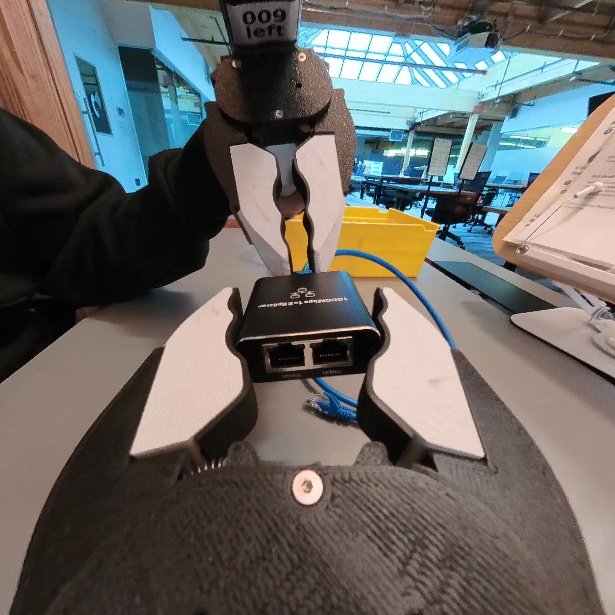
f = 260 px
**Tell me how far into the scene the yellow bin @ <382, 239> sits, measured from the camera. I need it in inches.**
Approximately 17.8in.

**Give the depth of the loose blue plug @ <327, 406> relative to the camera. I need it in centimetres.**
Roughly 21.3cm.

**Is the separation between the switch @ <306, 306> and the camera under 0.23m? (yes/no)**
Yes.

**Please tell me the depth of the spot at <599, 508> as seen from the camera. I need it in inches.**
About 6.4in from the camera.

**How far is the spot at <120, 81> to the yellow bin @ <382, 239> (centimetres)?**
I get 594.5cm.

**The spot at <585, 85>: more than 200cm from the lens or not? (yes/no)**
Yes.

